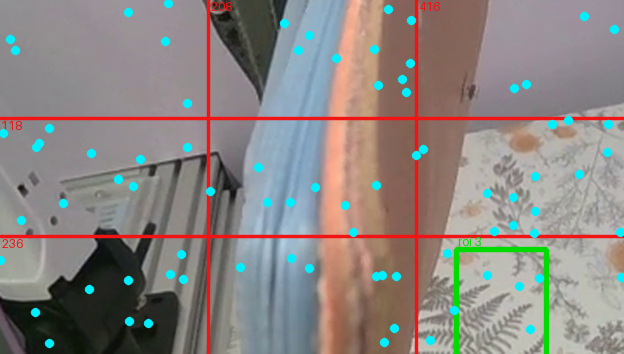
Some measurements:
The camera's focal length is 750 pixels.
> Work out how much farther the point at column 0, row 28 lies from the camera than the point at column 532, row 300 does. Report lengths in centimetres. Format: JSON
{"result_cm": 17.2}
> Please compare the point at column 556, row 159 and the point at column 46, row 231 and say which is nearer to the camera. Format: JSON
{"result": "point at column 46, row 231"}
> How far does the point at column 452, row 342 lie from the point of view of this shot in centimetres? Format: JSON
{"result_cm": 55.3}
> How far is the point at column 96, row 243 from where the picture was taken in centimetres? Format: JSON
{"result_cm": 49.4}
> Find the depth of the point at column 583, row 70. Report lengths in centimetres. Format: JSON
{"result_cm": 75.3}
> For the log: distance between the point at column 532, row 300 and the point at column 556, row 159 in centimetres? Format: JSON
{"result_cm": 17.3}
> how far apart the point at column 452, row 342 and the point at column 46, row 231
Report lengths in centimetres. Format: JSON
{"result_cm": 29.7}
